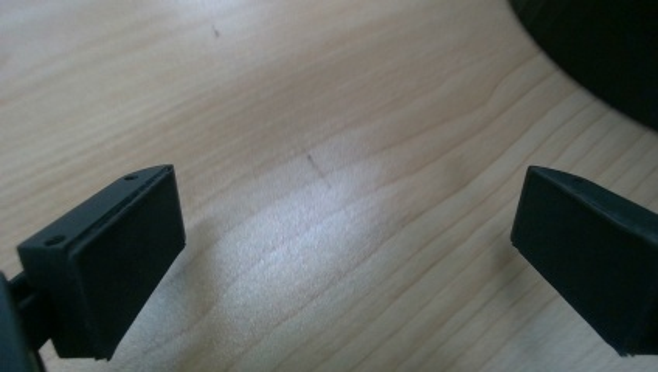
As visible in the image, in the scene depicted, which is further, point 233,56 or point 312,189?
point 233,56

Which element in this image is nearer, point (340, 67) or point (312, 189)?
point (312, 189)

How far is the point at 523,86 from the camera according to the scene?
0.142 m

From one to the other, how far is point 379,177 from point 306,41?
6.9 centimetres

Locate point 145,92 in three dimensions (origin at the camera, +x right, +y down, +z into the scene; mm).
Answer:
(-70, -36, 127)

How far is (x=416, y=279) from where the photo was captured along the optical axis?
10.6cm

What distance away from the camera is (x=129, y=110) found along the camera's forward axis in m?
0.124

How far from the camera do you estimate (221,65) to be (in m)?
0.135

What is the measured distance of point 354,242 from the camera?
11.0cm

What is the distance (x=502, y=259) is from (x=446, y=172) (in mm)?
35

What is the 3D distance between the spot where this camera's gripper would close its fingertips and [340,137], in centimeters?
2.2

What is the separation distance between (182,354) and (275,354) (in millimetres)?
26

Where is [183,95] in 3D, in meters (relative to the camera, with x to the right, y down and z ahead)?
(-0.055, -0.035, 0.128)

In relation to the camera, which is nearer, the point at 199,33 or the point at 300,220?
the point at 300,220

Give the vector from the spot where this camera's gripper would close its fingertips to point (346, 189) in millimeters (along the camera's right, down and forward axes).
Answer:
(2, 6, 9)

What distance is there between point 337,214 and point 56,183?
94 millimetres

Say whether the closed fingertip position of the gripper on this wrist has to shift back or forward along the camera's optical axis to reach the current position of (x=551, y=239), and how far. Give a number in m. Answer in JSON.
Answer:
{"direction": "back", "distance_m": 0.029}

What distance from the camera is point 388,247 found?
11.0cm

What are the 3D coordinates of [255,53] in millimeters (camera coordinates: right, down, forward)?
(-30, -55, 139)

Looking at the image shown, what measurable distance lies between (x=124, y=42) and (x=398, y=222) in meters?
0.130

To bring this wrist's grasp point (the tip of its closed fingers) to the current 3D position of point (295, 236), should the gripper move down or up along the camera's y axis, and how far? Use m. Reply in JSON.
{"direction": "down", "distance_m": 0.021}

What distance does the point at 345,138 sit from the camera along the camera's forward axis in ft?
0.411

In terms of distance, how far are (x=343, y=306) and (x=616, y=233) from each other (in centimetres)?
6.9

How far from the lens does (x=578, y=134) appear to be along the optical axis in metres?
0.133

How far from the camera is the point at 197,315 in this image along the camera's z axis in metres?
0.098
